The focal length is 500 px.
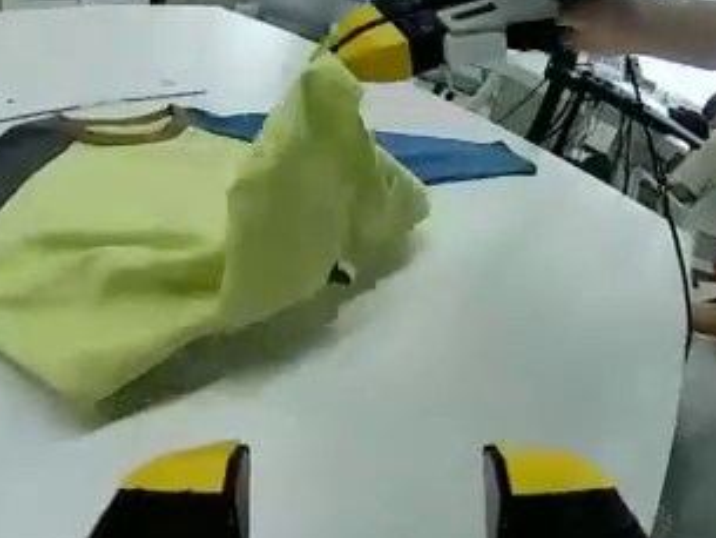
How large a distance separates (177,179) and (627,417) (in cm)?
36.2

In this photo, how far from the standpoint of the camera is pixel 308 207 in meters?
0.239

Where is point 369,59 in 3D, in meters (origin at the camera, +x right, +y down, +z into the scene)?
(0.006, -0.103, 0.230)

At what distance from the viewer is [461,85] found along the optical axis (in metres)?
2.998

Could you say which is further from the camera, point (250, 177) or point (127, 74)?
point (127, 74)

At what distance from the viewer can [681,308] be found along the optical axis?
430 millimetres

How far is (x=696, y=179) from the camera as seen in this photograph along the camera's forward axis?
1395 mm

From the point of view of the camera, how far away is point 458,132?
0.682 meters

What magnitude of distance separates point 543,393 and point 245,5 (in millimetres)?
2948

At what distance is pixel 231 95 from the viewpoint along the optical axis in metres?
0.557

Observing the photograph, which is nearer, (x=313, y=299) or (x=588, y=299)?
(x=313, y=299)

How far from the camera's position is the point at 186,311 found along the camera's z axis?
0.741 ft

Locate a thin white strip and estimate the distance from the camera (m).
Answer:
(132, 97), 0.475 m

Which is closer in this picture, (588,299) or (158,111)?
(588,299)

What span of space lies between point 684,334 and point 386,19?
0.381 m

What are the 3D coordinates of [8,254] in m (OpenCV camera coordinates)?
(-0.198, -0.005, 0.230)

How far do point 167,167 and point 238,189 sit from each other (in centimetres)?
18.7

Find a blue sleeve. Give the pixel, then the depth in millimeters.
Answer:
(456,156), 578 millimeters

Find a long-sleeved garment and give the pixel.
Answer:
(116, 247)

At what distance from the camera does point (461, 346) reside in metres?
0.297
